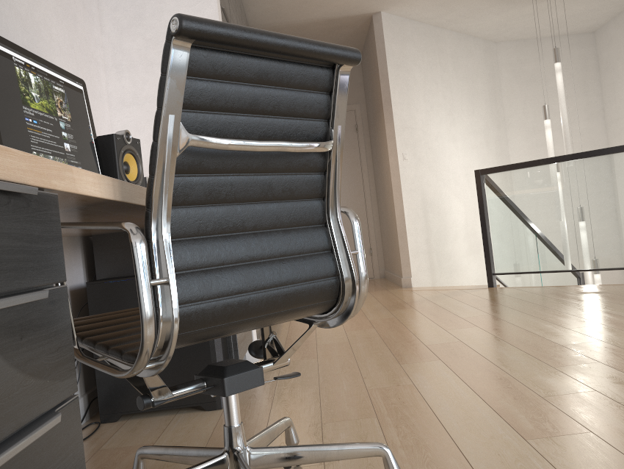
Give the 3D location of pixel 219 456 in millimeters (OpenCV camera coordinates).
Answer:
(-195, 465, 1383)

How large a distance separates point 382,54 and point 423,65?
622mm

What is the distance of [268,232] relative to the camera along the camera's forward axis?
1.34m

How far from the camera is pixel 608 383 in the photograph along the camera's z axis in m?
2.19

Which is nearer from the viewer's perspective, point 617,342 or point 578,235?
point 617,342

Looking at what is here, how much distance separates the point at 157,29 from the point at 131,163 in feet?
3.35

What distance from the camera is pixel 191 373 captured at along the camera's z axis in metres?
2.44

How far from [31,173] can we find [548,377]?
204cm

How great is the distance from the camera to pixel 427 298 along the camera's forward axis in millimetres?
5210

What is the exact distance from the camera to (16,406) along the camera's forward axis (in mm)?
726

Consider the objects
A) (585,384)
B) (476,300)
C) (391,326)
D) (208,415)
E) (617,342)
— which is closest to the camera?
(585,384)

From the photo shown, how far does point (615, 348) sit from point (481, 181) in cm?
292

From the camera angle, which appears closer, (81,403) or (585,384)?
(585,384)

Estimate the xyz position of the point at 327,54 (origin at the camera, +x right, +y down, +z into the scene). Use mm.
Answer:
(30, -361, 1296)

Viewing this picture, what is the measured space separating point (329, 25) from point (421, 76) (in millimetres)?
1084

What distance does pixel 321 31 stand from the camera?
6732 millimetres

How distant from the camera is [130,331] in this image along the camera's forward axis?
4.40 feet

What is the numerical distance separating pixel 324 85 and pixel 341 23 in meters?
5.49

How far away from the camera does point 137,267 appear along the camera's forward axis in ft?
3.55

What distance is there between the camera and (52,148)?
208cm

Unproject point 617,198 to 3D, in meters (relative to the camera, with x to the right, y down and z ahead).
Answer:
(2.23, -0.27, 4.72)

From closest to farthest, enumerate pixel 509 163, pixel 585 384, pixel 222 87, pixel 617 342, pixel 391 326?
pixel 222 87 → pixel 585 384 → pixel 617 342 → pixel 391 326 → pixel 509 163

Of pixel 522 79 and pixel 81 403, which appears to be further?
pixel 522 79
